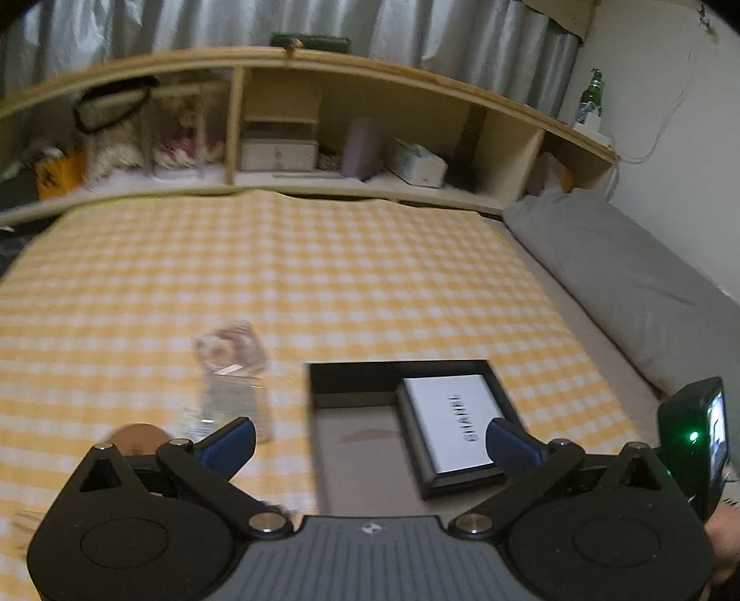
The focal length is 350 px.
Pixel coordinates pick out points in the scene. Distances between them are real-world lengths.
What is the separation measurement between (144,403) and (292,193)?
1.724 feet

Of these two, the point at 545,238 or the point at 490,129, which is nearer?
the point at 545,238

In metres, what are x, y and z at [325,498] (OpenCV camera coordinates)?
(-0.040, 0.173, 0.271)

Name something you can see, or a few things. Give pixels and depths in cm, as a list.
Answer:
- black tray (320, 386): 33.3 cm
- white box (449, 426): 30.3 cm
- cloth (325, 279): 52.0 cm

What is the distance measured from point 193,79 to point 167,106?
107 millimetres

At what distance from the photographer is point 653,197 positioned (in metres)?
0.73

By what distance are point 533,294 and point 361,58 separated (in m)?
0.56

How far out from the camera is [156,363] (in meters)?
0.34

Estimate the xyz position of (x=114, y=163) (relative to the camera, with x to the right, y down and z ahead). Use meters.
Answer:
(-0.563, -0.326, 0.585)

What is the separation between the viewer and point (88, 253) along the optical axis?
0.43 meters

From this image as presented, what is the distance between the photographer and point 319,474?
289 millimetres

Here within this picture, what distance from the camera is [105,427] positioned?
0.853 feet

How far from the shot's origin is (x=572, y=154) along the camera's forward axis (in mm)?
994

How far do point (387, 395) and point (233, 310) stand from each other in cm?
22.5

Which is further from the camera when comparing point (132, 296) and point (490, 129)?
point (490, 129)

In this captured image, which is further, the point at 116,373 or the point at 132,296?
the point at 132,296

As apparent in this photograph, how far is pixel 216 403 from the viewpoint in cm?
30.4

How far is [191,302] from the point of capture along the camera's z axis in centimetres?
41.9
